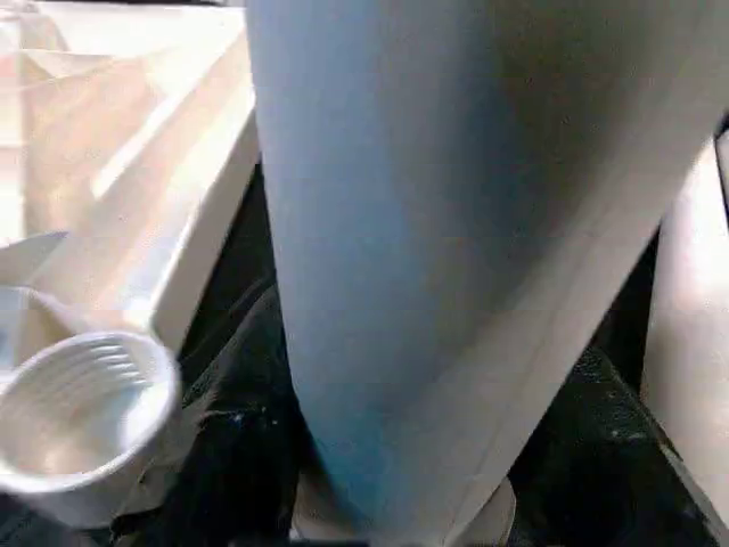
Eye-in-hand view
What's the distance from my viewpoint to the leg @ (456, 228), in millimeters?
43 millimeters.
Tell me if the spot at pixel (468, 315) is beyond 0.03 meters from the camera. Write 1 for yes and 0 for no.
1
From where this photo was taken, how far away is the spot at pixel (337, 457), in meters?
Its depth is about 0.071 meters.
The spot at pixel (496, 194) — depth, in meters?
That's 0.041 meters.
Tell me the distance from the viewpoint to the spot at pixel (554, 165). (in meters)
Around 0.039 meters.
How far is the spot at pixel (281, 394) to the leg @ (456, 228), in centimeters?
That's roughly 4.0 centimeters.
